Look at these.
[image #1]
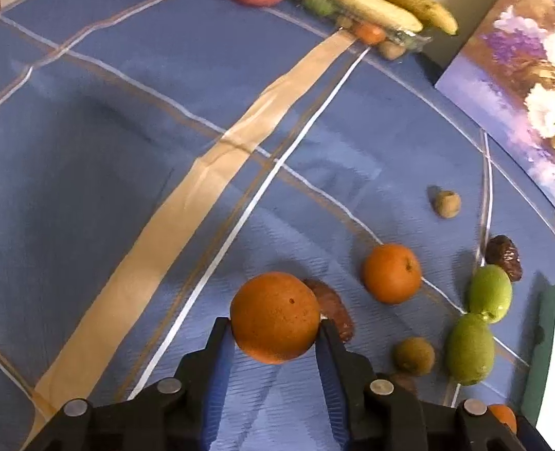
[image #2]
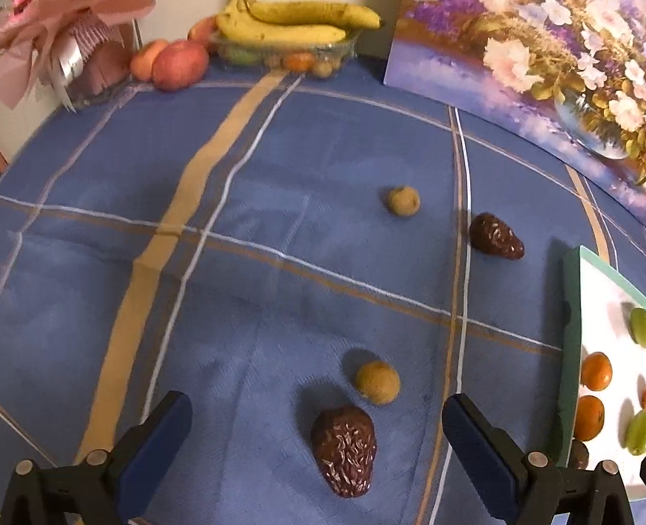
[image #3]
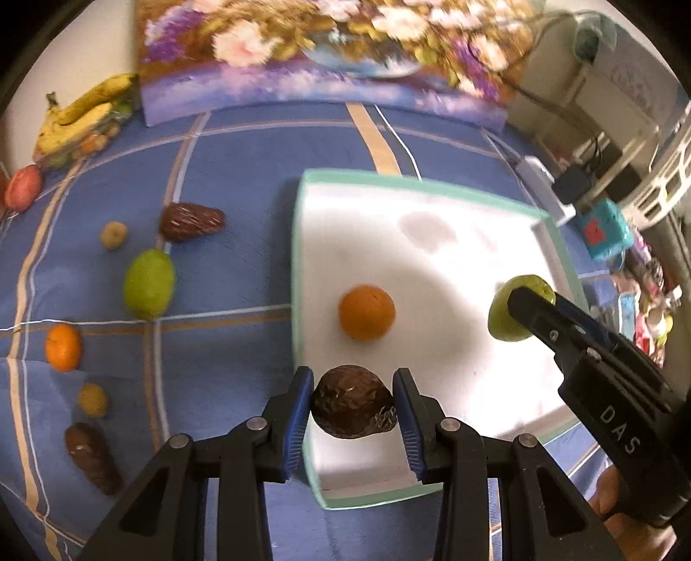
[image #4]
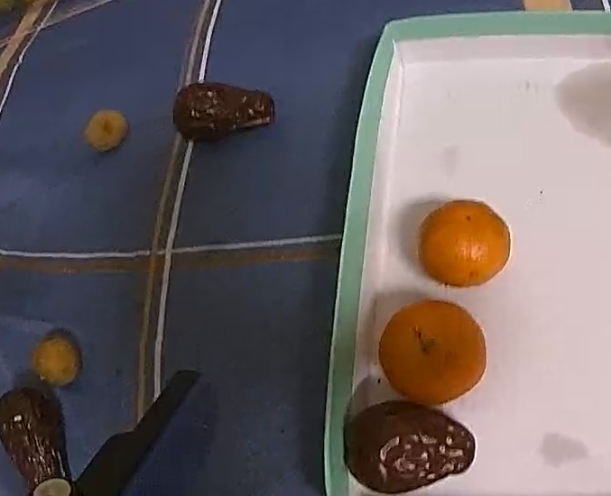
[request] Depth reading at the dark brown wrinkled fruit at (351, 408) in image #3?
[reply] approximately 9.9 centimeters
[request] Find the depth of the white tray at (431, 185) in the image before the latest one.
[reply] approximately 21.3 centimeters
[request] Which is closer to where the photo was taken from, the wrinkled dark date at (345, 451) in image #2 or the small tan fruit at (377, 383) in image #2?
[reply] the wrinkled dark date
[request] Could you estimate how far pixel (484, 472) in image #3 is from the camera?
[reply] approximately 5.2 centimeters
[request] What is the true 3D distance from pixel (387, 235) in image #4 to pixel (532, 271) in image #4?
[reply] approximately 6.4 centimeters
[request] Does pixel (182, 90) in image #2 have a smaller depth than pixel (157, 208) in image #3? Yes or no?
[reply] no
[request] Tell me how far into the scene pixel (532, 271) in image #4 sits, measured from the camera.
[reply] approximately 21.1 centimeters
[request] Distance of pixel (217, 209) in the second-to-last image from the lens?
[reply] approximately 18.1 centimeters
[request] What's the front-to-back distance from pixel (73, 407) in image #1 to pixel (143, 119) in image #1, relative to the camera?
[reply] approximately 14.3 centimeters
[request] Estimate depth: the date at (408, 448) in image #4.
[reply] approximately 17.9 centimeters
